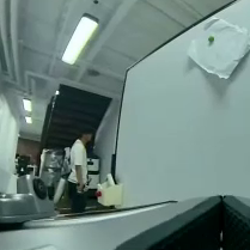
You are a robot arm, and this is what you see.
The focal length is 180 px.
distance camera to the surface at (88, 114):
4.70 meters
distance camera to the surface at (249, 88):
0.41 meters
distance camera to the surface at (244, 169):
0.39 meters
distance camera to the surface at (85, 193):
2.81 meters
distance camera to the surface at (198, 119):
0.57 meters
